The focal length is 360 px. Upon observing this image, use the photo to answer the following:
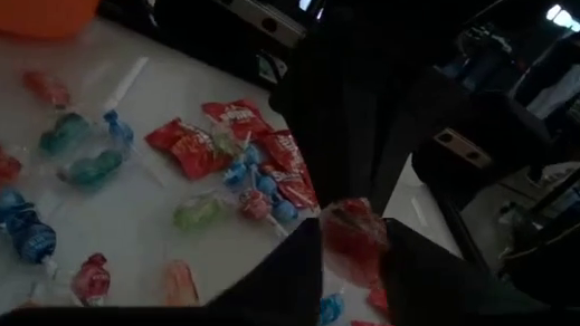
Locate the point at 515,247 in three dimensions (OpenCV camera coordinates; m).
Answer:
(1.498, 0.560, 2.282)

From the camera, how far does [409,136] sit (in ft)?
0.45

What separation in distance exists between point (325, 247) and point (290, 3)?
0.340 feet

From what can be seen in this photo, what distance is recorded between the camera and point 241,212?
35.7 centimetres

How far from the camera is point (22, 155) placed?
0.969 feet

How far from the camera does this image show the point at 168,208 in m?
0.32

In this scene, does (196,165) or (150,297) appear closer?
(150,297)

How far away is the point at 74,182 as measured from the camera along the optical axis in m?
0.30

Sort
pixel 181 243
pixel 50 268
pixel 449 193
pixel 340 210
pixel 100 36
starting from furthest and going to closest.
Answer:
pixel 100 36 > pixel 181 243 > pixel 50 268 > pixel 449 193 > pixel 340 210

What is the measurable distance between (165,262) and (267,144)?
0.672 ft

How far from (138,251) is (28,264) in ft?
0.22

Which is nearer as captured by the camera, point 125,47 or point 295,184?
point 295,184

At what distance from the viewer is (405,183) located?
1.882ft

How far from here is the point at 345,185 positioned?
11.9 cm

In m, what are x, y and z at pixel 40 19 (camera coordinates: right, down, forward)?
(-0.249, -0.144, 0.385)

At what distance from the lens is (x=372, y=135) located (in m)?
0.13

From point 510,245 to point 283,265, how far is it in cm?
283.7

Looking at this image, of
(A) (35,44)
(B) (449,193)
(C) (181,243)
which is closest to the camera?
(B) (449,193)

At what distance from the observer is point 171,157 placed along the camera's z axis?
371 mm

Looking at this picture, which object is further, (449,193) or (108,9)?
(108,9)

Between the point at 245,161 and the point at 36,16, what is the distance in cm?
24.8

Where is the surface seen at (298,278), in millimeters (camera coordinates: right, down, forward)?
(2, 22, 68)

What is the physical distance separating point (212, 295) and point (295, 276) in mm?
236
